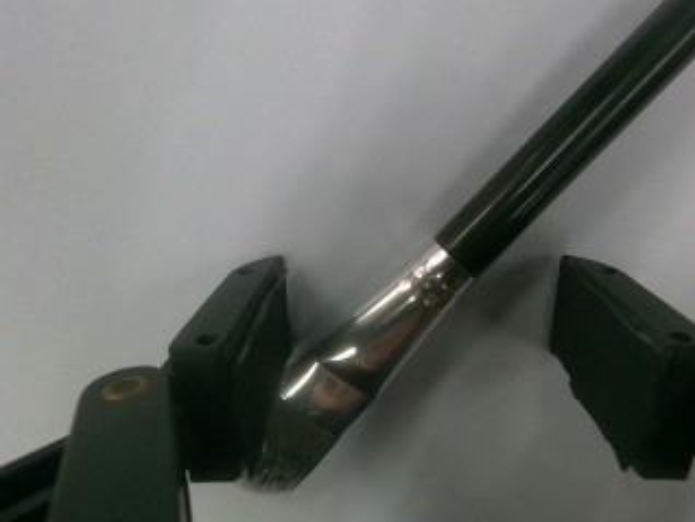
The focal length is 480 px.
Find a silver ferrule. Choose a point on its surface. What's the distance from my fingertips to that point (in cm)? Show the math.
Where the fingertips would meet: pixel (417, 291), depth ~ 11.4 cm
Silver ferrule: pixel (335, 378), depth ~ 8.5 cm
Forward = object depth - fingertip depth = 8.5 - 11.4 = -2.9 cm
Right of the fingertips ~ -1.7 cm
Down from the fingertips ~ 1.4 cm
Distance = sqrt(forward**2 + right**2 + down**2) = sqrt((-2.9)**2 + (-1.7)**2 + 1.4**2) = 3.6 cm
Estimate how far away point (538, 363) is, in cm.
10.6
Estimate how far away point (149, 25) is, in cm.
9.2
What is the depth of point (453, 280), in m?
0.084
